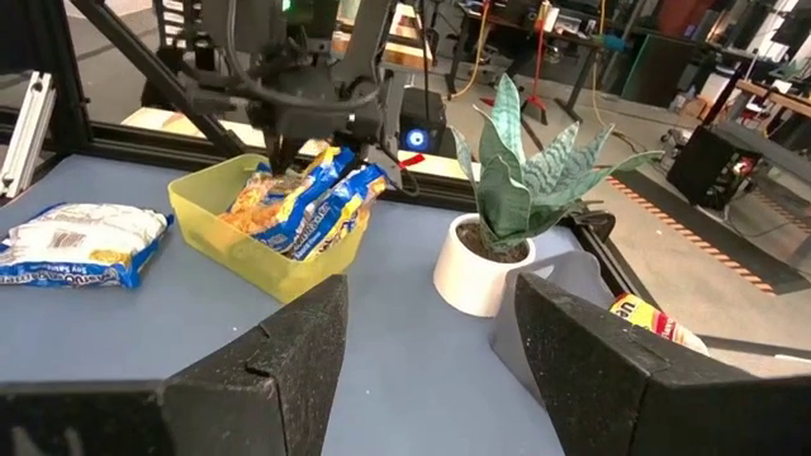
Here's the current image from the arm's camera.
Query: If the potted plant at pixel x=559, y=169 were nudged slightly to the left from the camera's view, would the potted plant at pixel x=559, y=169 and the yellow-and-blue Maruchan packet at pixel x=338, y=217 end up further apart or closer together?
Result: Closer together
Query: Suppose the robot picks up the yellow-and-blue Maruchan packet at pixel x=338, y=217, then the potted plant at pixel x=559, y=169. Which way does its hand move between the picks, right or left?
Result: Right
